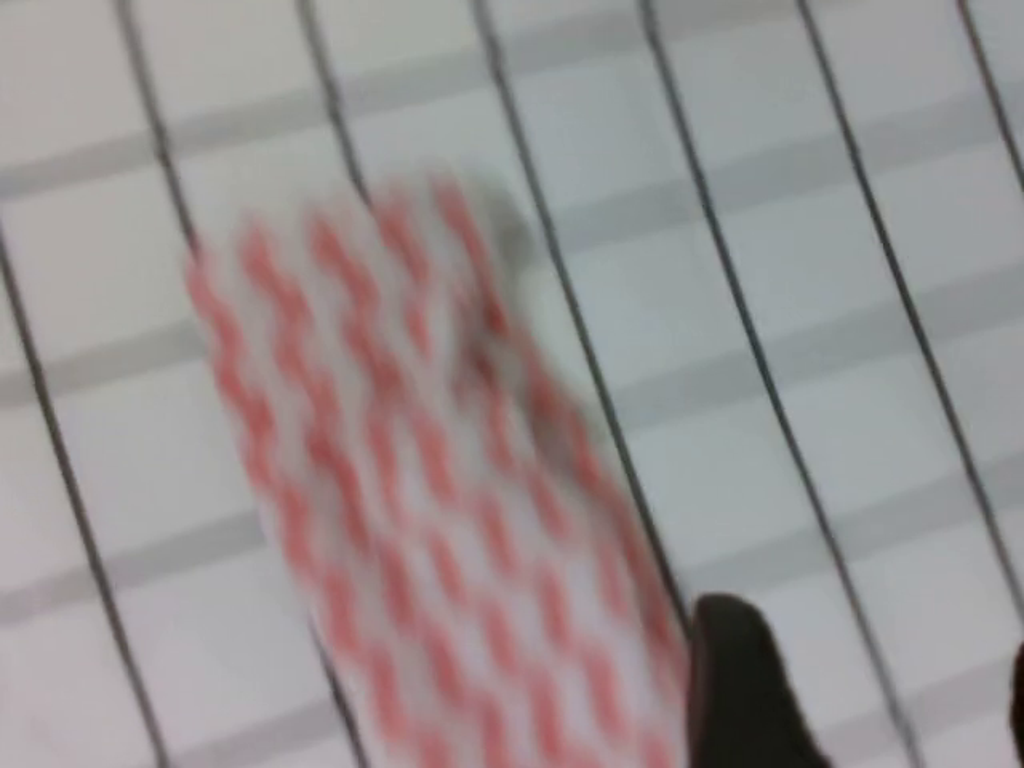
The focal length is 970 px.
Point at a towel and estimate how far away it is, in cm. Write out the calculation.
Position in the image: (448, 512)
Edge pixels: (296, 580), (586, 431)
Apparent size = √((586 - 296)² + (580 - 431)²) = 326 px
Physical size ≈ 7.4 cm
Depth = focal length × physical size / apparent size = 970 × 7.4 / 326 = 22.0 cm
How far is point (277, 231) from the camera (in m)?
0.218
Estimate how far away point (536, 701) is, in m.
0.224
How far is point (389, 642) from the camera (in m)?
0.219
